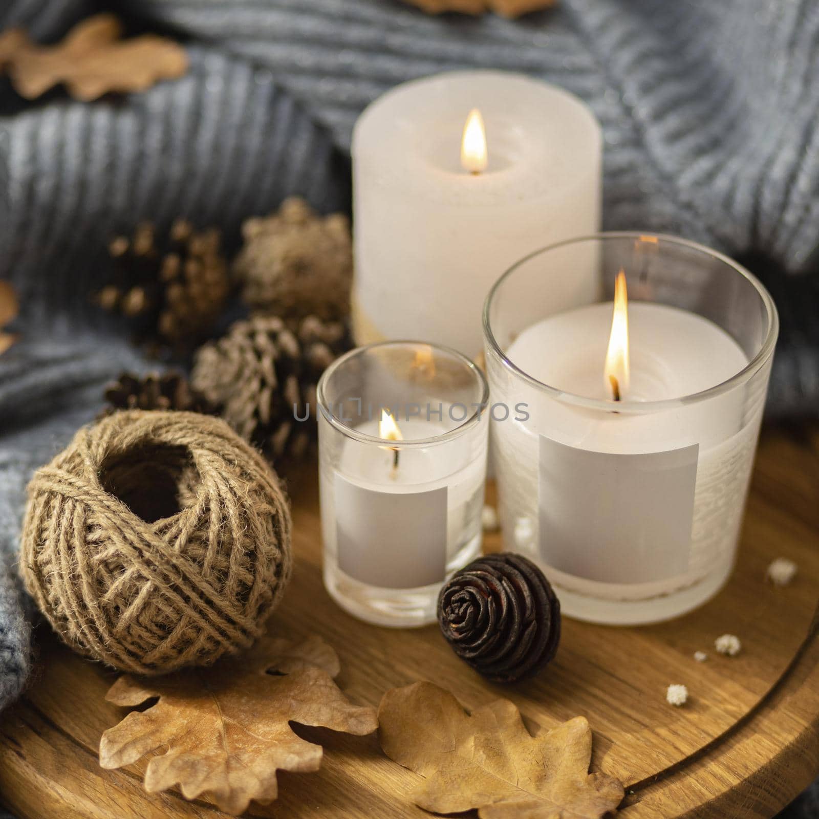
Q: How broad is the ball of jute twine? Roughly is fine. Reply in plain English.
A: The breadth of the ball of jute twine is about 8 cm.
